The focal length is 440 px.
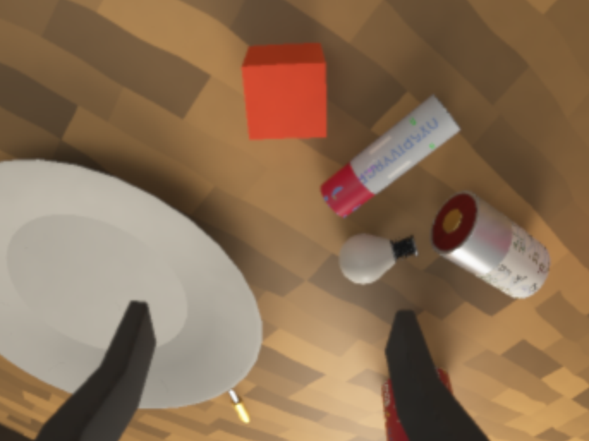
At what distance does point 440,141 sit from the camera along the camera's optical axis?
0.171 m

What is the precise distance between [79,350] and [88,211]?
0.134 meters

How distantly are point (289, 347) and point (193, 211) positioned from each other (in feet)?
0.395

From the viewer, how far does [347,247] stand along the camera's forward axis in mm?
209

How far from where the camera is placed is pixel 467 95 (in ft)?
0.576

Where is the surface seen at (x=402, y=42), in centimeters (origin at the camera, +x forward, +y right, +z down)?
(16.3, 4.4, -7.1)

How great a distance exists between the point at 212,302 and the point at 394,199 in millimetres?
114

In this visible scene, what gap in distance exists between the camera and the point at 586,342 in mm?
288

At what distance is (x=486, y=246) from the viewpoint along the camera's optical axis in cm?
18.5

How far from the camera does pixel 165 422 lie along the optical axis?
35.9cm

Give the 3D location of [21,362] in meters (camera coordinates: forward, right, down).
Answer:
(0.270, -0.202, 0.106)

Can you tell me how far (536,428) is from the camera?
1.250 feet

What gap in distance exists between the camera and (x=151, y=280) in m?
0.239

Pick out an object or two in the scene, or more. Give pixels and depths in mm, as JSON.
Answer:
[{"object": "battery", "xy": [388, 157], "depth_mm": 176}, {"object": "bulb", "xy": [373, 256], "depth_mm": 204}, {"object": "plate", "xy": [79, 273], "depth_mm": 237}, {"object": "plug", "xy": [239, 405], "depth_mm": 316}, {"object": "cube", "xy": [285, 91], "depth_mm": 148}]
